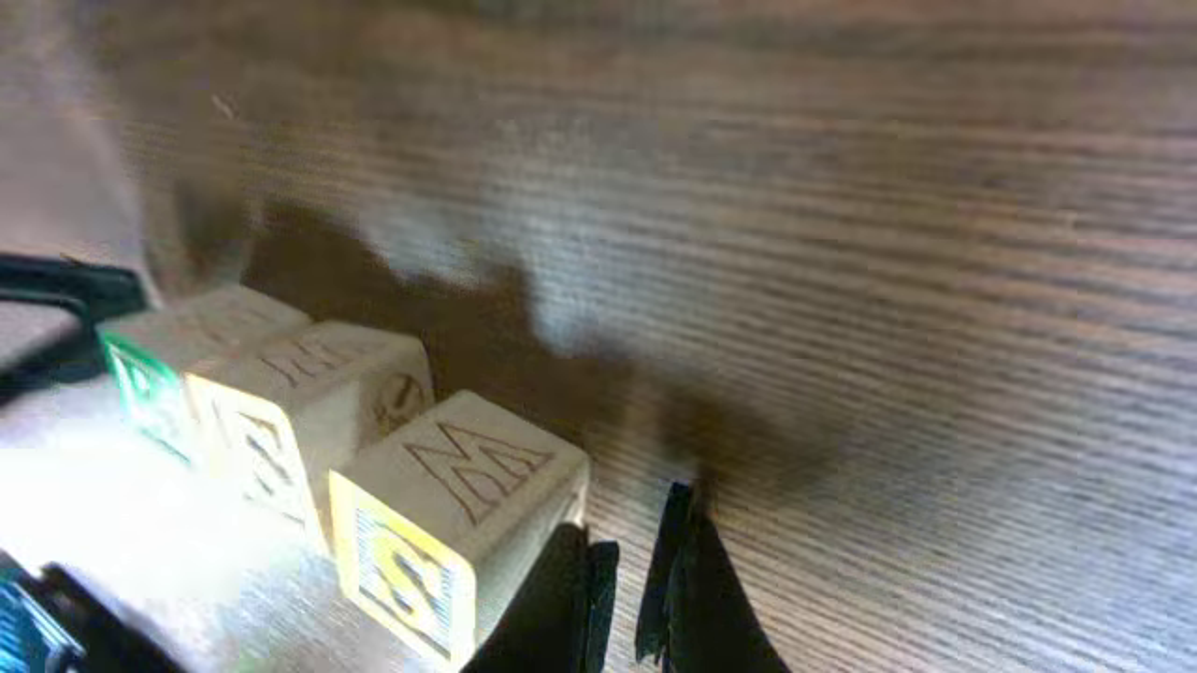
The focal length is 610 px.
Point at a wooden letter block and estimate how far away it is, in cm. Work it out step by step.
Pixel: (455, 496)
Edge pixels: (366, 609), (515, 417)
Size in pixels = sqrt((515 - 366)**2 + (609 - 417)**2) = 243 px
Actual size ~ 3.9 cm
Distance = focal length * actual size / size in pixels = 610 * 3.9 / 243 = 9.8 cm
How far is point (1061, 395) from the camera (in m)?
0.068
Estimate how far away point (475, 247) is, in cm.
10.7
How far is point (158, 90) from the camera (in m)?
0.144
